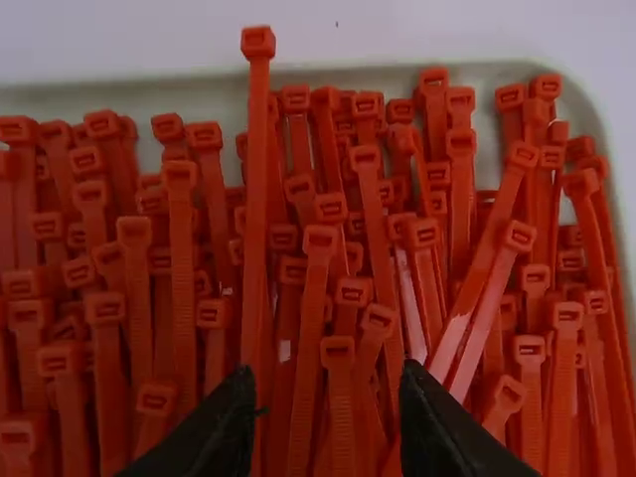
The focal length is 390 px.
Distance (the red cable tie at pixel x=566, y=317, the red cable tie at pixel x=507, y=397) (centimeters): 3.1
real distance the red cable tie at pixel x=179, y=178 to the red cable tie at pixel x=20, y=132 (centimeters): 5.5
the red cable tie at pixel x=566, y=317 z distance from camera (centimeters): 11.8
